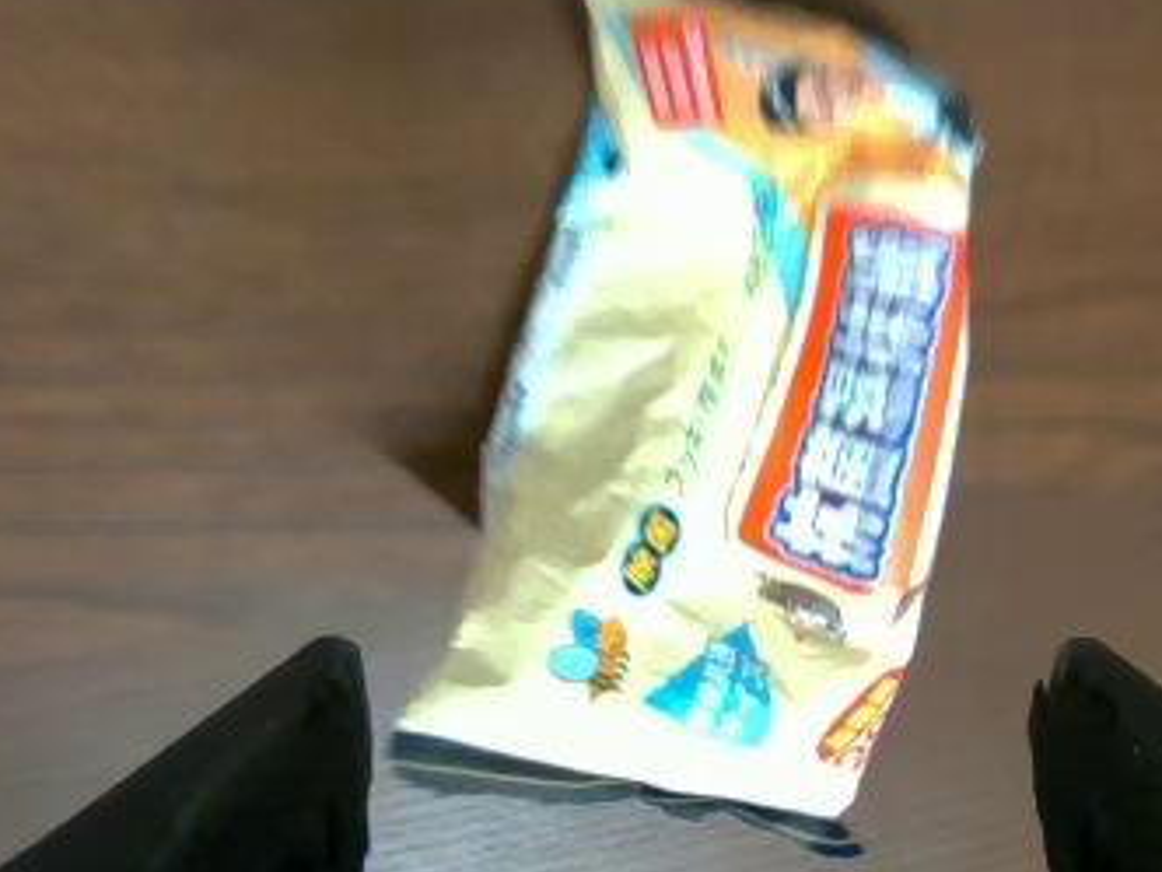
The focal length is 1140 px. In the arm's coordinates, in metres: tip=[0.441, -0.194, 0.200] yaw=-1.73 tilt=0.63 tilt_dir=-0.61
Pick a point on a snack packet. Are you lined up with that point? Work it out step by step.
Snack packet: at (736, 376)
Spot straight below the gripper: (449, 512)
Gap right in the picture: about 0.058 m
Gap up in the picture: about 0.034 m
Picture right, in the arm's axes = (cos(yaw), sin(yaw)) = (cos(-1.73), sin(-1.73)) = (-0.159, -0.987)
Picture up, in the arm's axes = (-sin(yaw), cos(yaw)) = (0.987, -0.159)
Move = gap right * picture right + gap up * picture up = 0.058 * (-0.159, -0.987) + 0.034 * (0.987, -0.159) = (0.024, -0.063) m
Goal = tip + move = (0.441, -0.194) + (0.024, -0.063) = (0.465, -0.257) m
Length of the move = sqrt(0.024^2 + (-0.063)^2) = 0.067 m
Lined up (within 0.02 m)? 0.067 >= 0.02, so no
